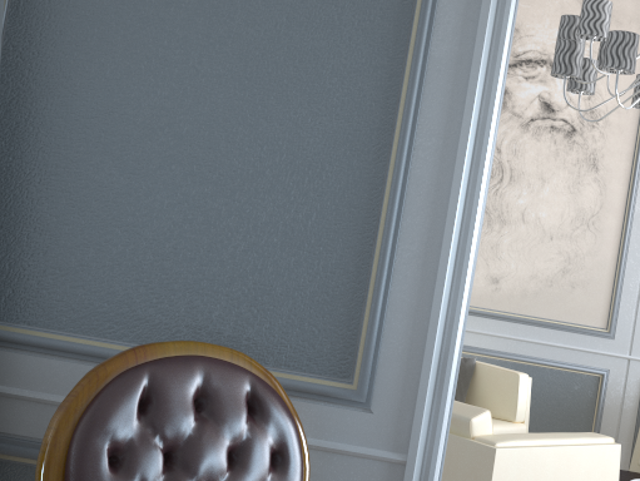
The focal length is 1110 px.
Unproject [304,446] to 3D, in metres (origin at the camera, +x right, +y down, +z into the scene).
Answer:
(-0.03, 0.36, 1.96)

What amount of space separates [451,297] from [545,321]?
147 inches

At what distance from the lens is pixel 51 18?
2040 mm

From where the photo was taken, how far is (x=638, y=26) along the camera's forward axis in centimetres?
565

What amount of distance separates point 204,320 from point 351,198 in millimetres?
347

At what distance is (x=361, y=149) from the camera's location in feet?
6.68

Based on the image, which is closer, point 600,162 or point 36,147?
point 36,147

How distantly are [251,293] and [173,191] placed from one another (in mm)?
236

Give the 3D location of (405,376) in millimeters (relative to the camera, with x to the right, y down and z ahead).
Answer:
(155, 246, 2038)

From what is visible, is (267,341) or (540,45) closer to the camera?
(267,341)

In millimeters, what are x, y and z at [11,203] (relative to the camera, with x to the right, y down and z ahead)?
(-564, -68, 2043)

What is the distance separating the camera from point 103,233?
2.04 m

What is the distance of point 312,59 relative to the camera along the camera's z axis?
2034 millimetres

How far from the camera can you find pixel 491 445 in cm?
308

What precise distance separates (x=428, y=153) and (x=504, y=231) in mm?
3712

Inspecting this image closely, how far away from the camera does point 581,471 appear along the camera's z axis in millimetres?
3348

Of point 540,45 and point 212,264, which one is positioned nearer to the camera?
point 212,264

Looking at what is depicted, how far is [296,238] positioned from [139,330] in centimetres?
33

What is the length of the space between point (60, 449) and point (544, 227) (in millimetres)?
4300

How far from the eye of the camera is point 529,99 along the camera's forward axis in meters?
5.66

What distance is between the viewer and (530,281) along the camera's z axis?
5.67 m
